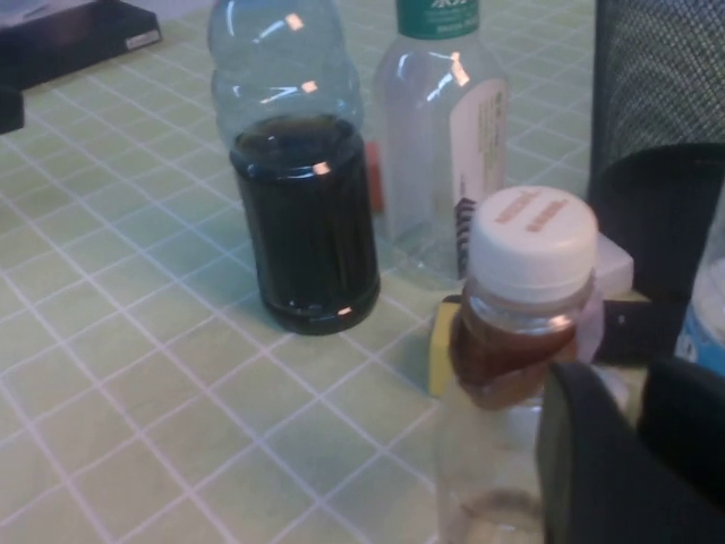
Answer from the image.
**Compare the depth of the spot at pixel [320, 147] and the small bottle @ [514, 340]. Which is farther?
A. the small bottle @ [514, 340]
B. the spot at pixel [320, 147]**
B. the spot at pixel [320, 147]

**90 centimetres: is the spot at pixel [238, 357] farther than that from the camera?
A. Yes
B. No**
B. No

**The spot at pixel [448, 50] — depth?
A. 21.9 centimetres
B. 32.9 centimetres
C. 14.5 centimetres
D. 49.5 centimetres**
B. 32.9 centimetres

**Any idea how far the spot at pixel [287, 17] is from the spot at pixel [134, 163]?
A. 21.3 centimetres
B. 42.9 centimetres
C. 30.3 centimetres**
C. 30.3 centimetres

**Estimate the camera's range to the spot at pixel [181, 42].
A. 54.8 centimetres
B. 77.8 centimetres**
B. 77.8 centimetres

**Any idea how far the spot at pixel [448, 50] is from the small bottle @ [514, 340]?
A. 19.5 centimetres
B. 31.4 centimetres**
A. 19.5 centimetres

**Next, the distance between the spot at pixel [181, 42] and the spot at pixel [320, 147].
A. 53.0 centimetres
B. 25.3 centimetres**
A. 53.0 centimetres

**i need the depth for the spot at pixel [144, 466]
A. 32.6 centimetres
B. 18.1 centimetres**
A. 32.6 centimetres

